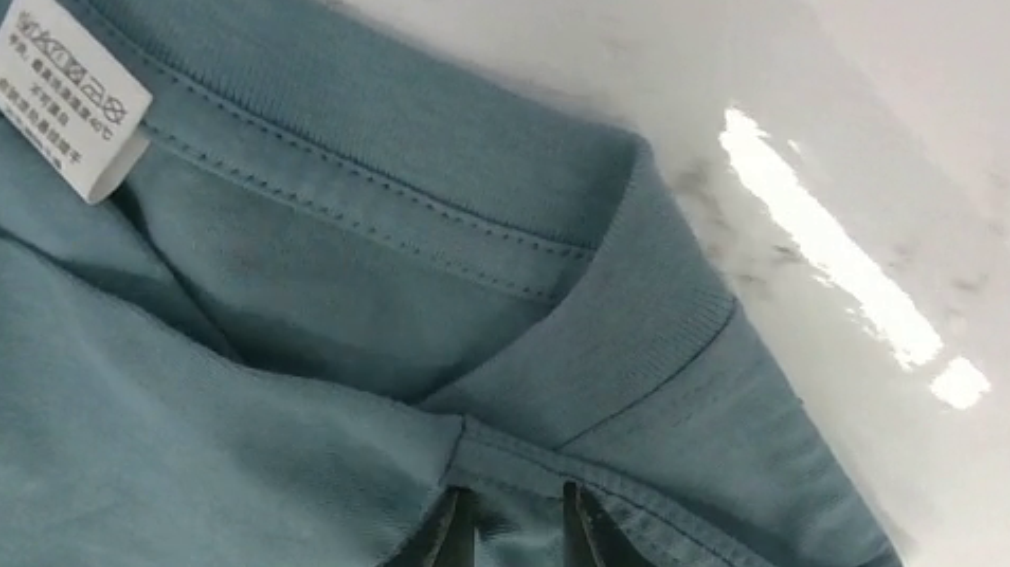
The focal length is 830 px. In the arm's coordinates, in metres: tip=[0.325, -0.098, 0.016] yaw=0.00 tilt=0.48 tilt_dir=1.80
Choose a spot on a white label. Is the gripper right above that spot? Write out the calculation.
White label: pixel (64, 85)
Spot straight below the gripper: (514, 510)
Offset right in the image ≈ -0.066 m
Offset up in the image ≈ 0.073 m
Image right, in the arm's axes = (cos(yaw), sin(yaw)) = (cos(0.00), sin(0.00)) = (1.000, 0.000)
Image up, in the arm's axes = (-sin(yaw), cos(yaw)) = (0.000, 1.000)
Move = offset right × image right + offset up × image up = -0.066 × (1.000, 0.000) + 0.073 × (0.000, 1.000) = (-0.066, 0.073) m
Goal = tip + move = (0.325, -0.098) + (-0.066, 0.073) = (0.259, -0.025) m
Distance to move = √((-0.066)² + 0.073²) = 0.098 m
Lined up (within 0.02 m)? 0.098 ≥ 0.02, so no
